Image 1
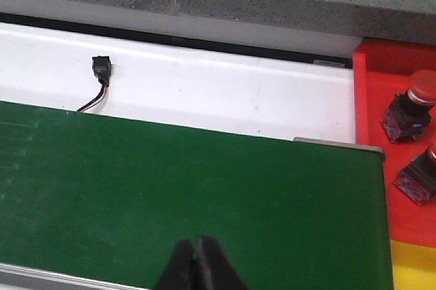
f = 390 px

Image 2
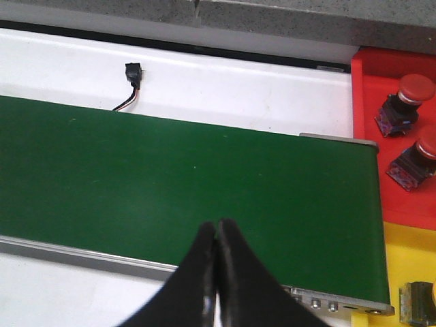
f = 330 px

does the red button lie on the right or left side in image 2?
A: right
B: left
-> A: right
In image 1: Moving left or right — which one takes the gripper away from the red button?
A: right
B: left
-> B: left
